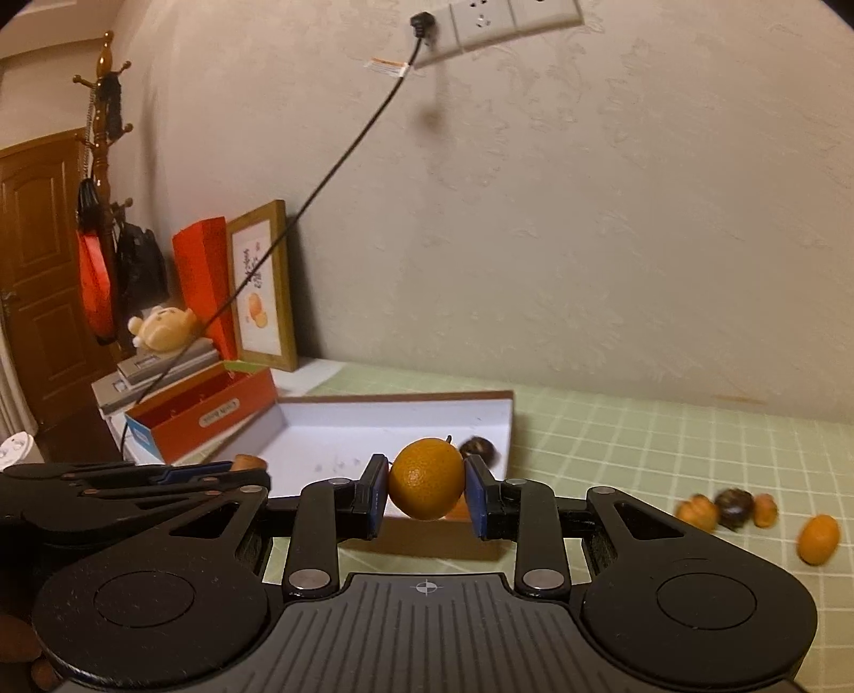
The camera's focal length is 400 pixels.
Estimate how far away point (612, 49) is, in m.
0.317
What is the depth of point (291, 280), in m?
0.796
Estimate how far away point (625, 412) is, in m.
0.429
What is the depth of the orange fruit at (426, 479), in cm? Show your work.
Real span ≈ 2.9 cm
Edge pixels: (426, 438), (426, 520)
Apparent span = 520 - 438 = 82 px
Depth = focal length * real span / apparent span = 400 * 2.9 / 82 = 14.1 cm
